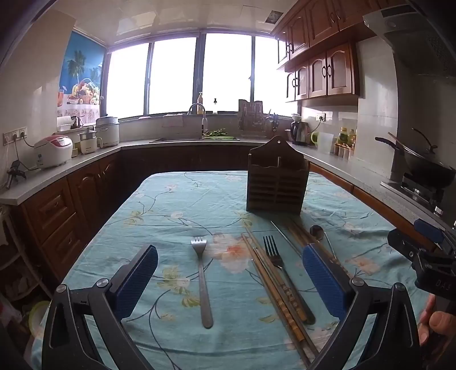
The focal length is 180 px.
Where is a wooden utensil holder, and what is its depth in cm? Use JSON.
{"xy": [278, 176], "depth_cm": 41.1}
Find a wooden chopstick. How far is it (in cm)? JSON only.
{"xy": [295, 334], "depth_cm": 15.6}
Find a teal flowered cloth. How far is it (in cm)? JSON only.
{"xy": [173, 207], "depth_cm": 45.1}
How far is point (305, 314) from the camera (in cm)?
18.2
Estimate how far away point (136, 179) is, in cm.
141.9
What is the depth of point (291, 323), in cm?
17.0
